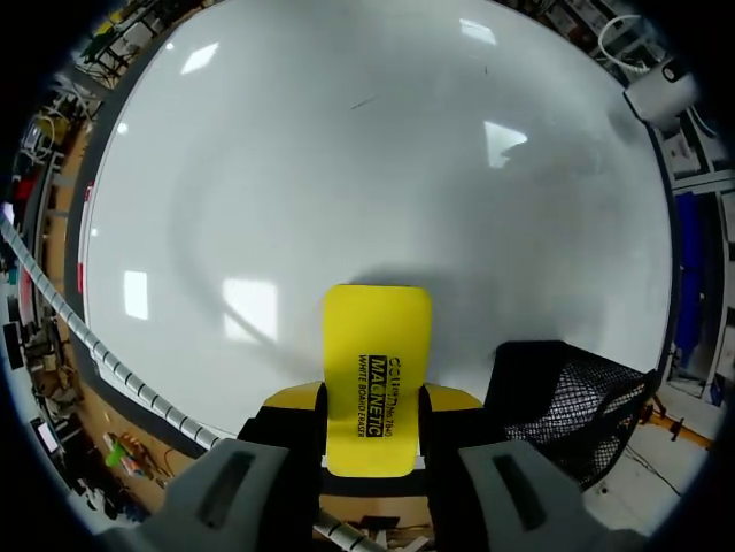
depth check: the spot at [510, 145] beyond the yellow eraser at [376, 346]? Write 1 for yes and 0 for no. 1
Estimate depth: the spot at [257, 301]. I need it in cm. 14.1 centimetres
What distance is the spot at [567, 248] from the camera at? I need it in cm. 14.9 centimetres
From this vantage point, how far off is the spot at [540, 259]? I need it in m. 0.148 metres
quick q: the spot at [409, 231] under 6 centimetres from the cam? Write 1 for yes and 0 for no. 0
